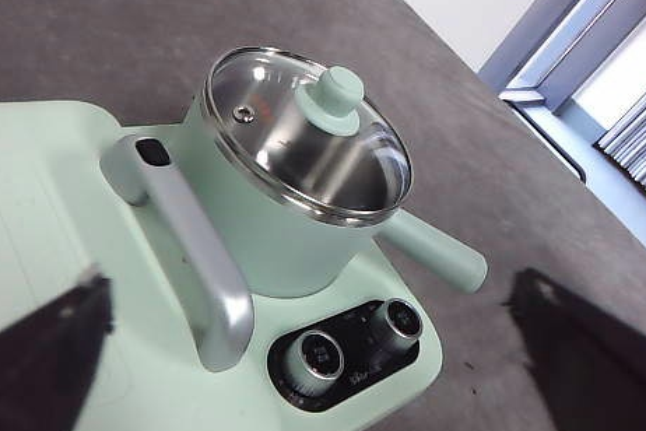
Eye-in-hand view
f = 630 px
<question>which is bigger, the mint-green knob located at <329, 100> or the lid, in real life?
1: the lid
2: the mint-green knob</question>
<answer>1</answer>
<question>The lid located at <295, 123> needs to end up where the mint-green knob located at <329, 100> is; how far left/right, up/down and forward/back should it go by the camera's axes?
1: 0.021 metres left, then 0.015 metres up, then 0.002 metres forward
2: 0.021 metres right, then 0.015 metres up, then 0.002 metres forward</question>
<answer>2</answer>
